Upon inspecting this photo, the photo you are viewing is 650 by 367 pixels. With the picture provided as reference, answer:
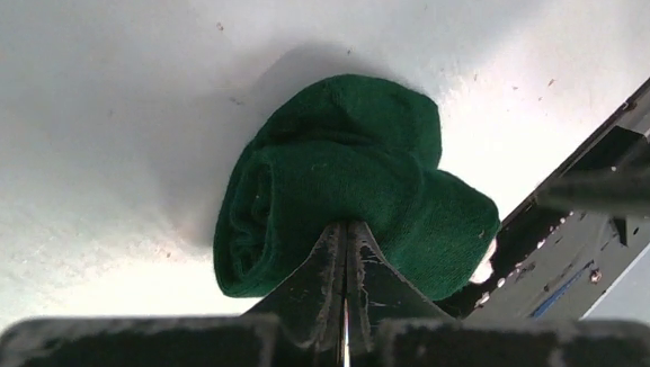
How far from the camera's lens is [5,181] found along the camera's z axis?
12.0 centimetres

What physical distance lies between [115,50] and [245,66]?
34 millimetres

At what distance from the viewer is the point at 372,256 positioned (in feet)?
0.36

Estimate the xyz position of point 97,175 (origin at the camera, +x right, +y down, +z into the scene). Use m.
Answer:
(-0.060, -0.002, 0.130)

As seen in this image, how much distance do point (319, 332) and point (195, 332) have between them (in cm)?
3.8

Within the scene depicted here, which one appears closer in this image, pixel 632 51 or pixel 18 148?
pixel 18 148

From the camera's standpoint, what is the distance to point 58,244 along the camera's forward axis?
133mm

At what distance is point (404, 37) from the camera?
162 mm

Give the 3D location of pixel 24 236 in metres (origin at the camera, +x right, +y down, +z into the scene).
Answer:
(-0.077, 0.014, 0.128)

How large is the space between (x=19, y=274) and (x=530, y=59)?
19.7 cm

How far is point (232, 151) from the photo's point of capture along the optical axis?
0.15 meters

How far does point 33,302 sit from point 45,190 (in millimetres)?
34

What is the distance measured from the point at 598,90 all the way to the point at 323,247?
7.79 inches

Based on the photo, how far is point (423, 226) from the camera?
149 mm

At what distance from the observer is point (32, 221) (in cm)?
12.7

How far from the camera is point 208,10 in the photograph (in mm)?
126

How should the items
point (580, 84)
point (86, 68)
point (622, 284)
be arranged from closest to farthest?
point (86, 68)
point (580, 84)
point (622, 284)

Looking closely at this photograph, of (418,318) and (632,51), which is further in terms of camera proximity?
(632,51)

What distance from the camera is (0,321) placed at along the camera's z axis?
0.14 metres

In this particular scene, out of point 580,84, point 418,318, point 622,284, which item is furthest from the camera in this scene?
point 622,284

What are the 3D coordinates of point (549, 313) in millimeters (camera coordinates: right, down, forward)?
(150, 87, 317)

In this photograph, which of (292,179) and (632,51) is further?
(632,51)

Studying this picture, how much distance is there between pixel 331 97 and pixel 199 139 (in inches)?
1.60
